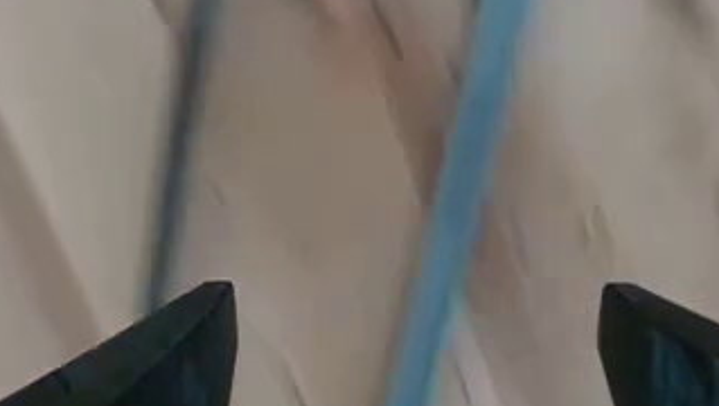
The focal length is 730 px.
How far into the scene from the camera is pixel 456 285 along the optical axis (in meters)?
0.182

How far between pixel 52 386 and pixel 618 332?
0.238 ft

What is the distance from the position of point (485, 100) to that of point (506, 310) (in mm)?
53

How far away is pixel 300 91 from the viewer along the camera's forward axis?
174 mm

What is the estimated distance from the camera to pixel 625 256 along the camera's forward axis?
7.19 inches

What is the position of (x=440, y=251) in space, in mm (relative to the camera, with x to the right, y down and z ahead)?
(20, 12, 179)

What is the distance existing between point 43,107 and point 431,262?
0.332 ft

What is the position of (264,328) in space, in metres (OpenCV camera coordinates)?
(-0.024, 0.032, 0.186)

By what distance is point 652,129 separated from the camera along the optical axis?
17.6 centimetres

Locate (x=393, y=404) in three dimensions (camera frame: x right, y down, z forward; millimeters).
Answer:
(9, 52, 188)

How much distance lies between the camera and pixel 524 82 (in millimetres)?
174

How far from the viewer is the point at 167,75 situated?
0.566ft

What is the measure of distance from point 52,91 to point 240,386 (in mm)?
87

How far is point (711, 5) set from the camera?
170mm

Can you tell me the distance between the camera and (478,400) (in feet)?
0.624

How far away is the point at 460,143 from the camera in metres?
0.174

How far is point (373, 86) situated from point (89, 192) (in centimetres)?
7.4

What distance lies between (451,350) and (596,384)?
1.53 inches
